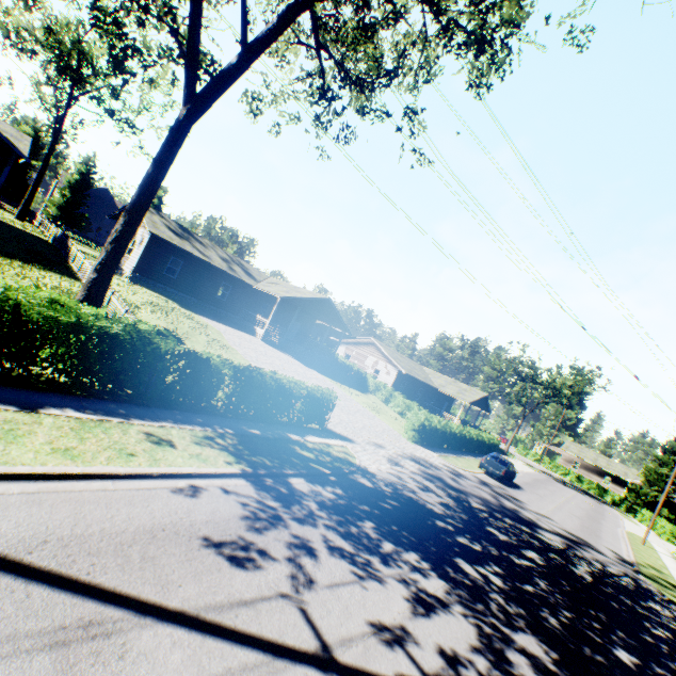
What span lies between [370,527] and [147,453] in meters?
5.79

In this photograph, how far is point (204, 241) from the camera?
33.3 metres

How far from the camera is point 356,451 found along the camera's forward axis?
597 inches

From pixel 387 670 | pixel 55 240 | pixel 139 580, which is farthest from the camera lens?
pixel 55 240

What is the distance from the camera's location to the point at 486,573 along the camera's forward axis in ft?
31.2

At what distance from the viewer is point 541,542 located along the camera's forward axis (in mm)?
14899

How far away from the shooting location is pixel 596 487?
2115 inches

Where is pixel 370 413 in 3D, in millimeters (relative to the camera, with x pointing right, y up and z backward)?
(2483, -5783, -26078)

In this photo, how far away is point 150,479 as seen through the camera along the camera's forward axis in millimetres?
6726

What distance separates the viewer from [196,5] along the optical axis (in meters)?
9.59

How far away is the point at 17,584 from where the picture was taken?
12.5 feet

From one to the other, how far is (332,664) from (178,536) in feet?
9.70

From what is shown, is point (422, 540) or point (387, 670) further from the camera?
point (422, 540)

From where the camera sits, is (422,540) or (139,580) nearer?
(139,580)

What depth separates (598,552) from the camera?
17.9m

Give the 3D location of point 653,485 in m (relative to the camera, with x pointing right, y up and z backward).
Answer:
(41.90, -19.70, -45.48)

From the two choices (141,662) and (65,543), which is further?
(65,543)

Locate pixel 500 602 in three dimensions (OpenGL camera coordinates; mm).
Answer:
(3949, -6449, -8293)

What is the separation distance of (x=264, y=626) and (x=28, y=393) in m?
6.94

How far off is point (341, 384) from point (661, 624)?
23.5 meters

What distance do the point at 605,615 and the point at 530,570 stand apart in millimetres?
2156

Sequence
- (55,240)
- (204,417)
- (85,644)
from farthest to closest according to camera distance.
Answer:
(55,240) → (204,417) → (85,644)

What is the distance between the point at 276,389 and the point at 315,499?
5.04m
